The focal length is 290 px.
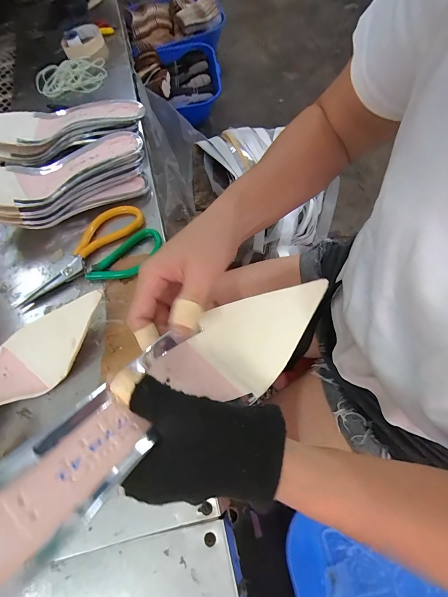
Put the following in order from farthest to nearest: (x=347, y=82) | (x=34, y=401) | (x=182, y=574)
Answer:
(x=34, y=401)
(x=347, y=82)
(x=182, y=574)

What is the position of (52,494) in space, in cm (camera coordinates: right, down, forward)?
(-8.9, 10.2, 14.9)

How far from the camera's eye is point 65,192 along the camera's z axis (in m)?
0.375

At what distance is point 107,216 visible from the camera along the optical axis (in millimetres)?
393

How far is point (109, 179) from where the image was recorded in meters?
0.393

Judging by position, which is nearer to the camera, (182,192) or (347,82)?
(347,82)

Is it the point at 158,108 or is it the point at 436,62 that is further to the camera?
the point at 158,108

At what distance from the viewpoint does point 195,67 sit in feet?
4.844

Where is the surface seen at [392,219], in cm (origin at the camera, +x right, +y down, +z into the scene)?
(12.0, -5.6, 20.4)

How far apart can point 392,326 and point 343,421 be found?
0.199 metres

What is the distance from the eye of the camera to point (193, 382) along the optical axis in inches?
8.43

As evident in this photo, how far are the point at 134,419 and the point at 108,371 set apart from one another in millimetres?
156

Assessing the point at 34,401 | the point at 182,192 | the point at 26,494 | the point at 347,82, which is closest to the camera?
the point at 26,494

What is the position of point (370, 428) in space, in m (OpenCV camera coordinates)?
(0.182, 0.162, 0.356)

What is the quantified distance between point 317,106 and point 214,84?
4.896 feet

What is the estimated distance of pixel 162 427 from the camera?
0.171m

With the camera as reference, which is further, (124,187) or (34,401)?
(124,187)

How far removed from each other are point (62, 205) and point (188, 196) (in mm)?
790

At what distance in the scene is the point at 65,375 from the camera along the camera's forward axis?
12.26 inches

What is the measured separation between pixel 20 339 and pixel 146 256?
17.1cm

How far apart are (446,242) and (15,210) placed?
17.34 inches

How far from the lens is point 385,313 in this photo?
246 mm

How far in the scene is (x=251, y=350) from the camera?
225mm
